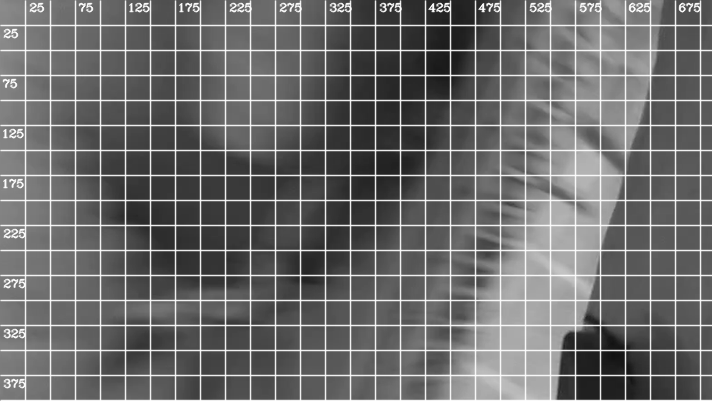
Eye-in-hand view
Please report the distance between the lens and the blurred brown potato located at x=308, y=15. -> 0.224 meters
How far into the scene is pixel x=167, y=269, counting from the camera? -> 0.271 meters
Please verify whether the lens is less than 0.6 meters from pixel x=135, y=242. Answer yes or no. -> yes
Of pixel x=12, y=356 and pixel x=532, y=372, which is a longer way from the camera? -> pixel x=532, y=372
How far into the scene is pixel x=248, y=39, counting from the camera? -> 0.231 meters
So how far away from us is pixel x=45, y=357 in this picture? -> 0.230 meters
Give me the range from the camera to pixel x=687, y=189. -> 0.105 meters
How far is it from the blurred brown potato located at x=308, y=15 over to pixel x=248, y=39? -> 0.019 meters
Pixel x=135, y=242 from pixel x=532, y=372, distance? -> 0.148 meters
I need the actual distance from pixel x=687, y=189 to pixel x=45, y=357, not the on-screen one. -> 0.183 meters
